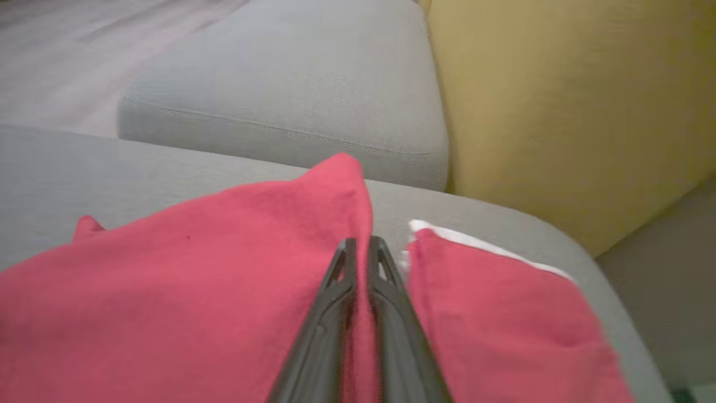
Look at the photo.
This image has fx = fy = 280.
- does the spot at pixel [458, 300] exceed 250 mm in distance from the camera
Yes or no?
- No.
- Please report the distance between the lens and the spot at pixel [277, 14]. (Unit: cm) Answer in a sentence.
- The distance from the camera to the spot at pixel [277, 14] is 62.0 cm.
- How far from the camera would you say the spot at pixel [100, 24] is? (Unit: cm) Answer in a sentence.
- Measured from the camera, the spot at pixel [100, 24] is 133.0 cm away.
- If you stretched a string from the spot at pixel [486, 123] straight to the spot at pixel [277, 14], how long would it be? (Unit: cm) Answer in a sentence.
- The segment joining the spot at pixel [486, 123] and the spot at pixel [277, 14] has a length of 53.6 cm.
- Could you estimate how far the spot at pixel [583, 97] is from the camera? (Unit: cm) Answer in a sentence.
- The z-distance from the camera to the spot at pixel [583, 97] is 30.3 cm.
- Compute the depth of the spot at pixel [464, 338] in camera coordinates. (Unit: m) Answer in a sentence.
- The spot at pixel [464, 338] is at a depth of 0.151 m.
